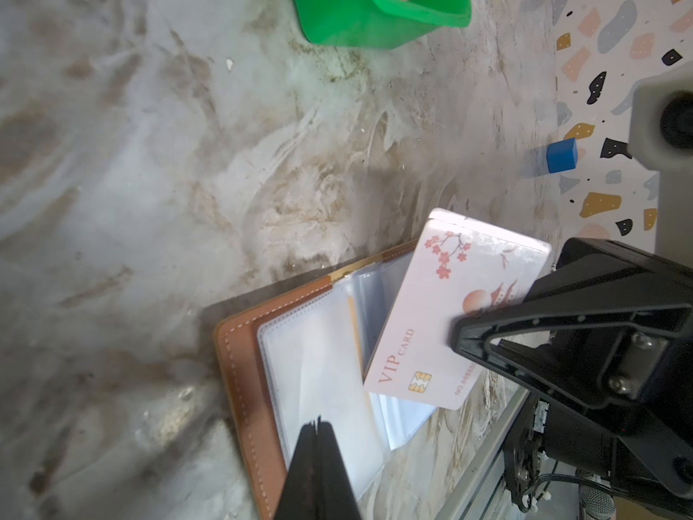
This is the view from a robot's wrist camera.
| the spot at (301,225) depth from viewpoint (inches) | 5.2 |
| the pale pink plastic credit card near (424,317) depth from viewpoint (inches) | 5.6 |
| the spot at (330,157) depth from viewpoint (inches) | 5.8 |
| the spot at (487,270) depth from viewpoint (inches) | 5.3 |
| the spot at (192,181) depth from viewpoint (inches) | 3.8 |
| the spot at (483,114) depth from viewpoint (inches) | 11.5 |
